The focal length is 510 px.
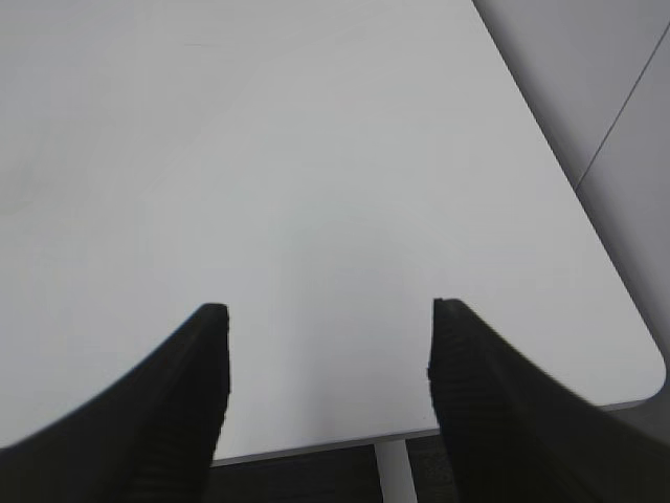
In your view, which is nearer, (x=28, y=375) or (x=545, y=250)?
(x=28, y=375)

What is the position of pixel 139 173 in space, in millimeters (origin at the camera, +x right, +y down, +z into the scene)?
(-177, -53, 463)

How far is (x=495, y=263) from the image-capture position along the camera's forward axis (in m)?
0.418

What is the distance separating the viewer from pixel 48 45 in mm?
571

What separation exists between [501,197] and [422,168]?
0.250 ft

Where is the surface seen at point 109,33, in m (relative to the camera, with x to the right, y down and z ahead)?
(-0.259, -0.227, 0.589)

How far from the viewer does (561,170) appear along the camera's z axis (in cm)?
48.2

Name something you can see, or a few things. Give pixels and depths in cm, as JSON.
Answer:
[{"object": "white leg", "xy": [396, 473], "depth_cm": 92.7}]

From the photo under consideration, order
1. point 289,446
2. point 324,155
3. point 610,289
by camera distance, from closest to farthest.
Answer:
point 289,446
point 610,289
point 324,155

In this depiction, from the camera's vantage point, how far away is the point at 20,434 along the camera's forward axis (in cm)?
32.6

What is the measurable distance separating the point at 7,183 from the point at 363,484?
2.759 ft

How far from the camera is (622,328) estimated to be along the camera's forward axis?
0.387m

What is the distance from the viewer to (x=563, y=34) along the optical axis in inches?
20.01

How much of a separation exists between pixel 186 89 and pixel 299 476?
2.605 ft

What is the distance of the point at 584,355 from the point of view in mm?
373

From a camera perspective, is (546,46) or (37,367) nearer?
(37,367)

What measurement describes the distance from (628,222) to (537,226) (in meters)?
0.074

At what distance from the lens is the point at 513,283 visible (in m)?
0.407
